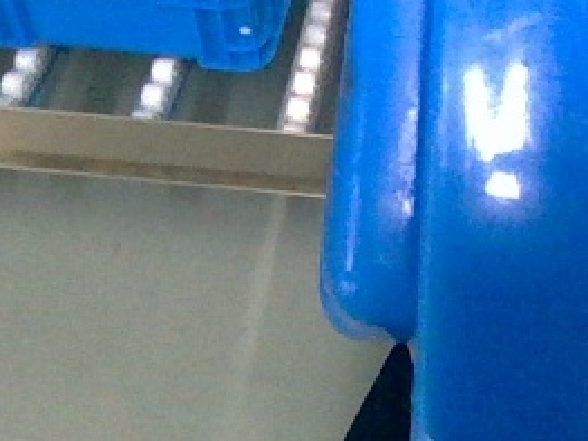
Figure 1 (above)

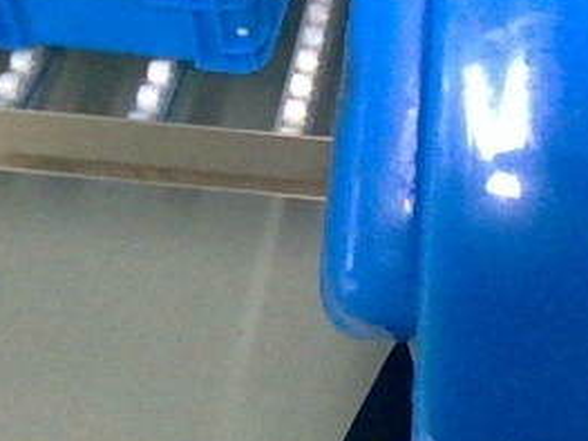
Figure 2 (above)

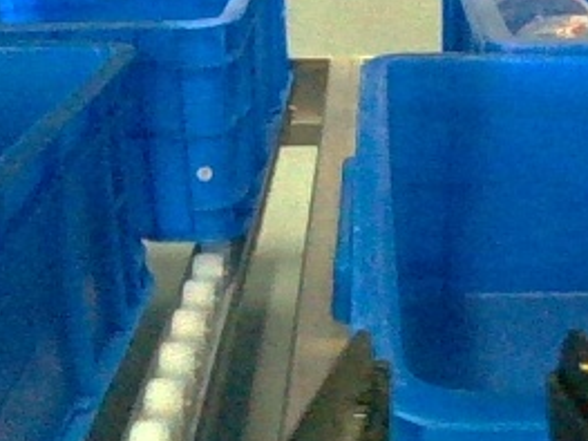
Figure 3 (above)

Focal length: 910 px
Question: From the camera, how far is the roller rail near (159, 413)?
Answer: 52.1 cm

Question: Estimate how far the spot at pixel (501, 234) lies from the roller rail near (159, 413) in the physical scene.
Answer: 23.2 cm

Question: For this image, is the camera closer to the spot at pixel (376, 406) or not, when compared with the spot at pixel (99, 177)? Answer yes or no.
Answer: yes

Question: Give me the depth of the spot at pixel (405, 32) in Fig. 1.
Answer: 6.9 cm

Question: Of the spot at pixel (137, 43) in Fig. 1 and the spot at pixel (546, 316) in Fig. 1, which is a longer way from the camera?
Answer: the spot at pixel (137, 43) in Fig. 1

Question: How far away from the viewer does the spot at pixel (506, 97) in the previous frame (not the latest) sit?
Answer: 6.5 cm

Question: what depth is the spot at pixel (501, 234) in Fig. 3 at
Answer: 56.6 cm

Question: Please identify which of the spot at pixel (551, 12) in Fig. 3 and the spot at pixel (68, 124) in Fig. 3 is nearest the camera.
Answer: the spot at pixel (68, 124) in Fig. 3

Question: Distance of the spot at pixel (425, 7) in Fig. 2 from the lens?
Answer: 6.8 cm

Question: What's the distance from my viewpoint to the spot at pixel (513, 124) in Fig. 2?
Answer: 6.5 cm

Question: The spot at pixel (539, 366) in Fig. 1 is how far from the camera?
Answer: 6.2 cm

